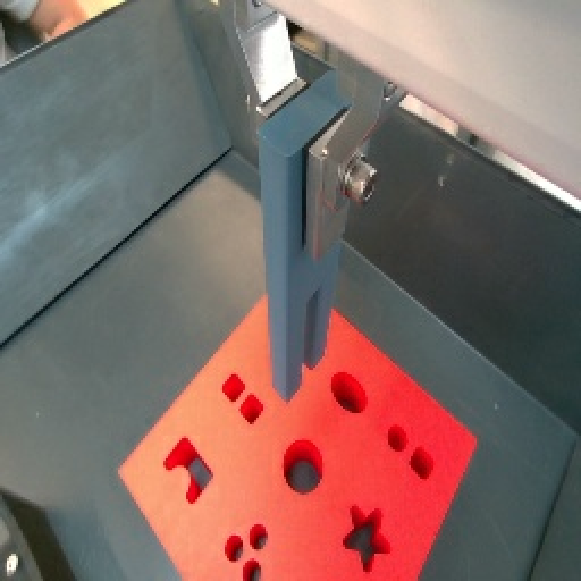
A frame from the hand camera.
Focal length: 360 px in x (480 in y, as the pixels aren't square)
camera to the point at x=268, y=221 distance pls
5.6 inches.

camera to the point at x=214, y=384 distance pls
13.7 inches.

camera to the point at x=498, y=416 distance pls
14.9 inches.

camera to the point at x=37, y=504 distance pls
13.8 inches.

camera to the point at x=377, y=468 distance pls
12.2 inches.

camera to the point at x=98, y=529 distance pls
13.4 inches.

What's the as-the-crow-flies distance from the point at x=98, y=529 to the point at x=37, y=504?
2.7 inches.

